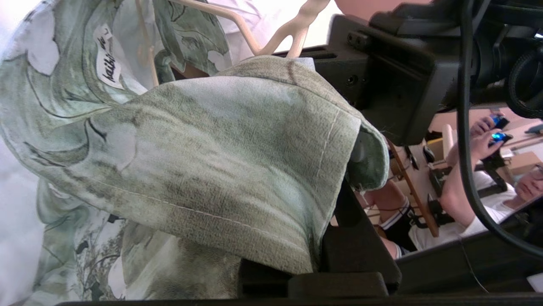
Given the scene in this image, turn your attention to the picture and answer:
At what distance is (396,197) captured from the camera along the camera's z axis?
5.347ft

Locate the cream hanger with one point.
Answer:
[275, 38]

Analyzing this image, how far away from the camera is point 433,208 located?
3.966ft

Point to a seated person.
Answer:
(479,187)

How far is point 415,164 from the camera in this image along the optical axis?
1.283 m
